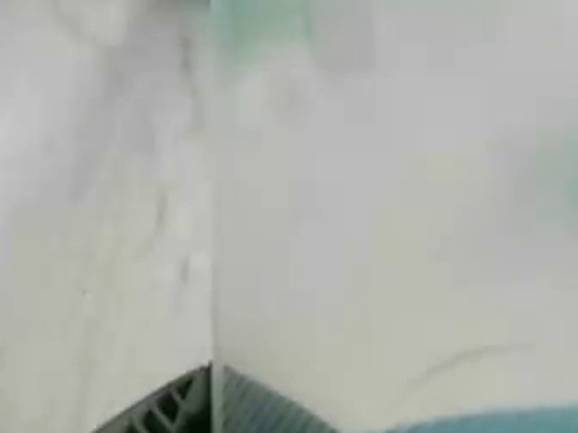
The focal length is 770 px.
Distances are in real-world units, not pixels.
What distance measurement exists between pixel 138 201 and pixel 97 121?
0.029m

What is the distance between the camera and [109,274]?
0.832 feet

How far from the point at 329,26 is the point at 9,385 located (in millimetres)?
158

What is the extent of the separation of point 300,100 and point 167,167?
5.3 centimetres

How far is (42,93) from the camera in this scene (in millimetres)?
243

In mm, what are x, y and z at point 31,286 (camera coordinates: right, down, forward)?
(-85, 23, 254)

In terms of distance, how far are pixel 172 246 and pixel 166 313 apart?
0.023 m

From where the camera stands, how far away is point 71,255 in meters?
0.252

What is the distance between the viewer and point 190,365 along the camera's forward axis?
0.259m

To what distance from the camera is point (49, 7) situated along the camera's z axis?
23.9 centimetres

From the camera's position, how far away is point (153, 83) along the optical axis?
243mm

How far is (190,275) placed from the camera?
0.254m

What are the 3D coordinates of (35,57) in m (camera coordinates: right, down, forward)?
(-0.079, -0.049, 0.241)

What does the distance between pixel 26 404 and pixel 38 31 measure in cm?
12.4

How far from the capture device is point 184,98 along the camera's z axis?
24.4 cm

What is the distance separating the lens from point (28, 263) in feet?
0.827

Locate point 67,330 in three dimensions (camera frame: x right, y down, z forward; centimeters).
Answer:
(-7.4, 3.8, 25.6)

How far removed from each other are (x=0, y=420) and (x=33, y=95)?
4.37 inches
